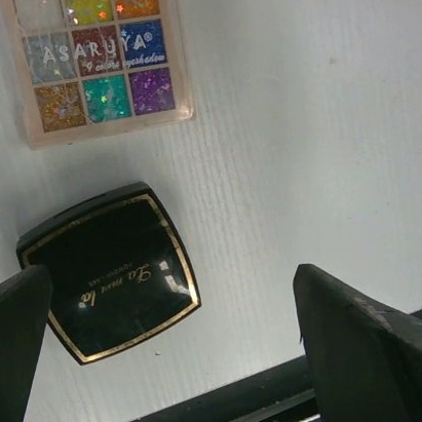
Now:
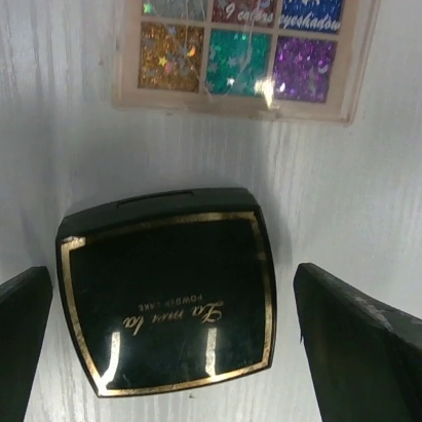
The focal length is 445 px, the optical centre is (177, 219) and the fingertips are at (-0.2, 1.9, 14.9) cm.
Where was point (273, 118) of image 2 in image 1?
[143, 127]
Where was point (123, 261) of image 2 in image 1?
[67, 253]
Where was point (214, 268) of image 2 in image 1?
[133, 240]
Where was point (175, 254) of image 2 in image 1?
[102, 238]
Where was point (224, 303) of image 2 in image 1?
[149, 264]
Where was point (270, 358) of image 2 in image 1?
[198, 298]
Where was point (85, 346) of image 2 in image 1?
[59, 325]
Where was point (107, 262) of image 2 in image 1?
[55, 256]
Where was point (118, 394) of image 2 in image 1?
[95, 358]
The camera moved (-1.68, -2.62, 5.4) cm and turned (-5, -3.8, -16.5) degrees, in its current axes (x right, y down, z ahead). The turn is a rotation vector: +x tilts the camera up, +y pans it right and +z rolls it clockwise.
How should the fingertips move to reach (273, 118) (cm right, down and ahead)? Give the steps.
In image 1: (143, 127)
Lens distortion: small
Corrected for the turn = (143, 127) rotated by (5, 3.8, 16.5) degrees = (205, 84)
Parallax in x = 205 − 273 = -68 px
Pixels from centre = 205 − 177 = 28 px
Depth = (focal length × move right − pixels from centre × move ahead) / parallax = (445 × (-1.68) − 28 × 5.4) / (-68) = (-747.6 − 151.2) / (-68) = -898.8 / (-68) = 13.2 cm
Right of the camera = (x − centre x) × depth / focal length = (273 − 177) × 13.2 / 445 = 2.8 cm
Down from the camera = (y − centre y) × depth / focal length = (118 − 219) × 13.2 / 445 = -3.0 cm
From the fingertips = (right, down, depth) − fingertips = (2.8, -3.0, 13.2) − (-0.2, 1.9, 14.9) = (3.0, -4.9, -1.7) cm
Between the fingers? no
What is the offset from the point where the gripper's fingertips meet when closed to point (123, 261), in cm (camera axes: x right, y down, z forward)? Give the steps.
In image 1: (67, 253)
Lens distortion: small
Corrected for the turn = (67, 253) rotated by (5, 3.8, 16.5) degrees = (98, 186)
Parallax in y = 186 − 261 = -75 px
Pixels from centre = 186 − 219 = -33 px
Depth = (focal length × move down − pixels from centre × move ahead) / parallax = (445 × (-2.62) − (-33) × 5.4) / (-75) = (-1165.9 − (-178.2)) / (-75) = -987.7 / (-75) = 13.2 cm
Right of the camera = (x − centre x) × depth / focal length = (123 − 177) × 13.2 / 445 = -1.6 cm
Down from the camera = (y − centre y) × depth / focal length = (261 − 219) × 13.2 / 445 = 1.2 cm
From the fingertips = (right, down, depth) − fingertips = (-1.6, 1.2, 13.2) − (-0.2, 1.9, 14.9) = (-1.4, -0.7, -1.7) cm
Between the fingers? maybe
